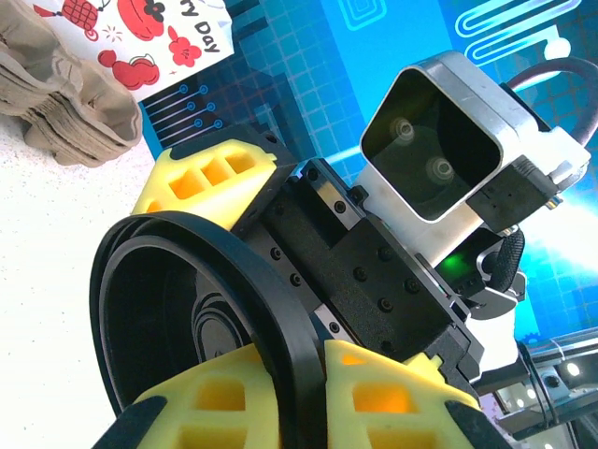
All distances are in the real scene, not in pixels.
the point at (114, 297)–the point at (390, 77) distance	68.1cm
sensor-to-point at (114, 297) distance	11.7cm
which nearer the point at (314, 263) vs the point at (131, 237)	the point at (131, 237)
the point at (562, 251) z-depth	70.3cm
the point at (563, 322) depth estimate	72.9cm
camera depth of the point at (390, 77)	68.3cm
